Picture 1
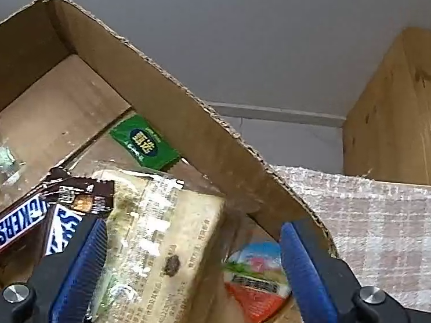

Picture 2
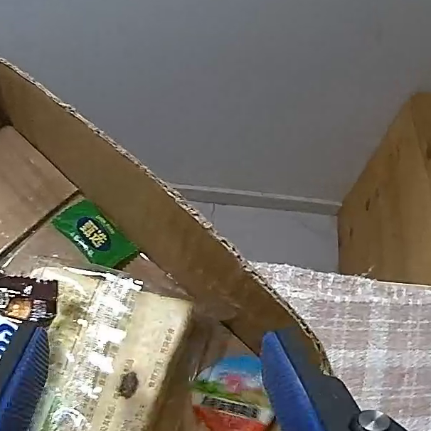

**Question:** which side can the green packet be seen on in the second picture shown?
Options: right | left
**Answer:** left

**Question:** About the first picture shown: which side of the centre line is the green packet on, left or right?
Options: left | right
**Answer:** left

